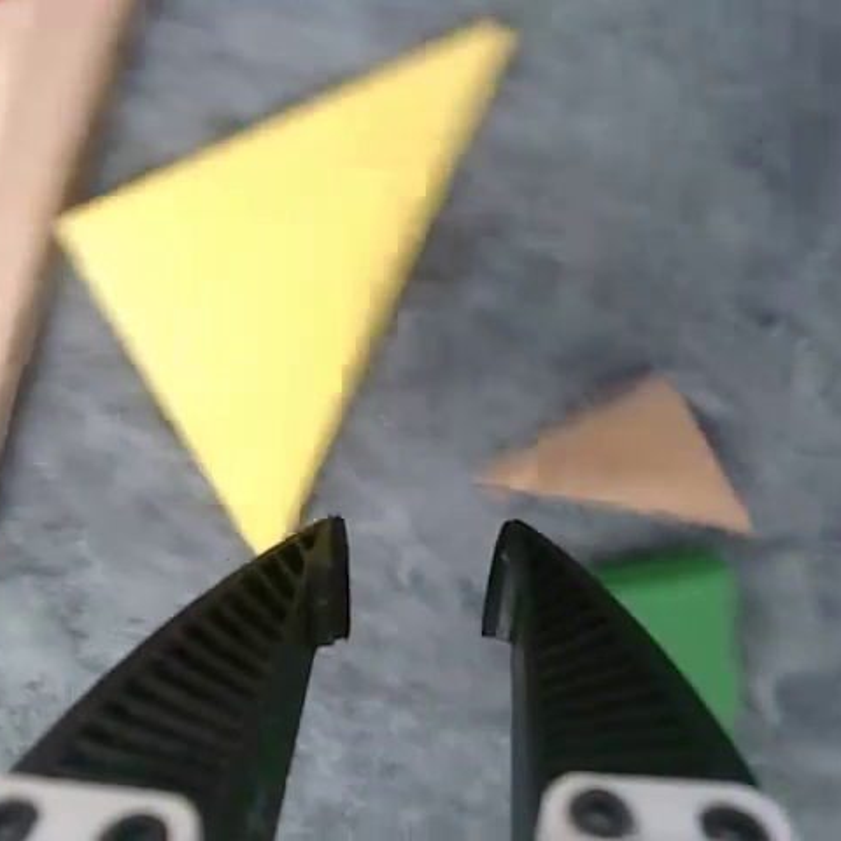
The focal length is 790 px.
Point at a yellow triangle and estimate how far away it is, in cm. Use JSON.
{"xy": [277, 298], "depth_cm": 13.0}
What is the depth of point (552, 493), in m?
0.140
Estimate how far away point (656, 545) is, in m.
0.150
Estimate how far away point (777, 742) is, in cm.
16.9
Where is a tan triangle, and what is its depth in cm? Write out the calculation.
Pixel: (621, 459)
Endpoints: (614, 509), (640, 376)
Apparent size = sqrt((640 - 614)^2 + (509 - 376)^2) = 136 px
Physical size: about 2.4 cm
Depth = focal length * physical size / apparent size = 790 * 2.4 / 136 = 13.9 cm
